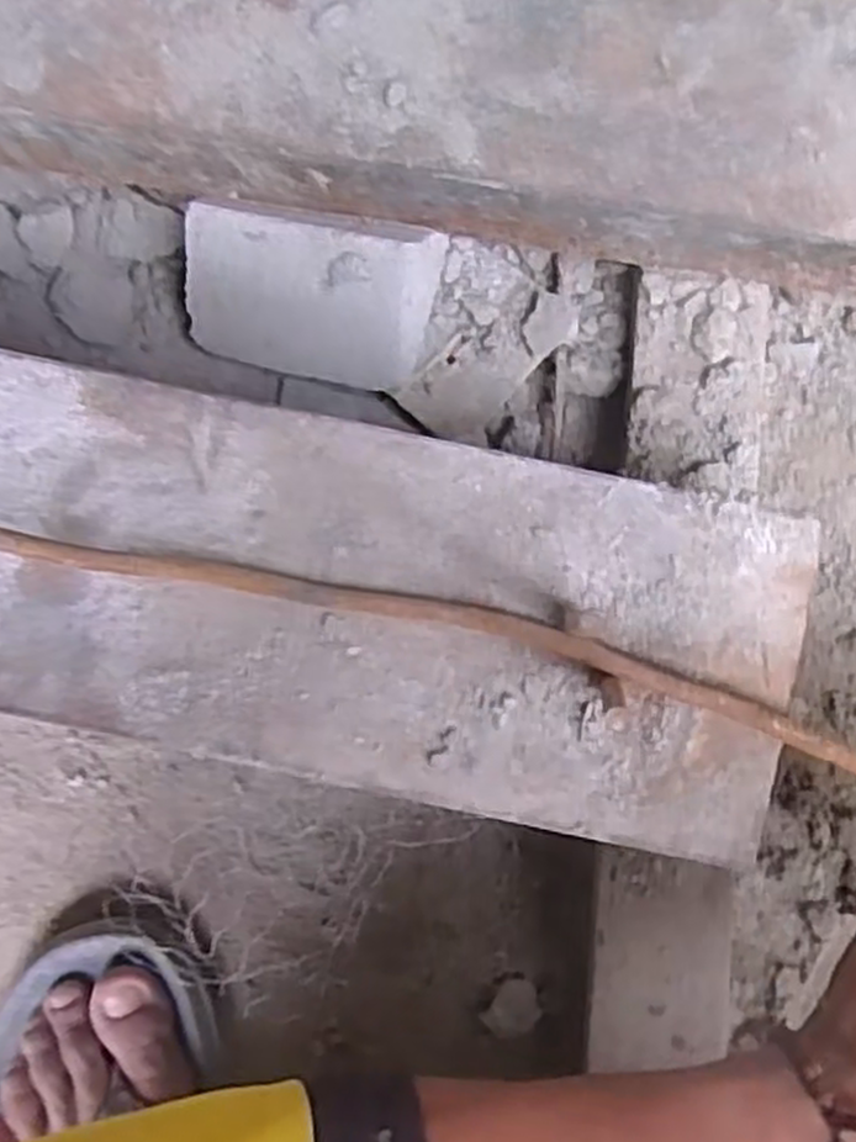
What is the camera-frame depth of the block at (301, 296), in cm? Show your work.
Edge pixels: (185, 273), (432, 314)
Real size across the view ≈ 12.0 cm
Apparent size = √((432 − 185)² + (314 − 273)²) = 250 px
Focal length ≈ 930 px
Depth = focal length × real size / apparent size = 930 × 12.0 / 250 = 44.6 cm
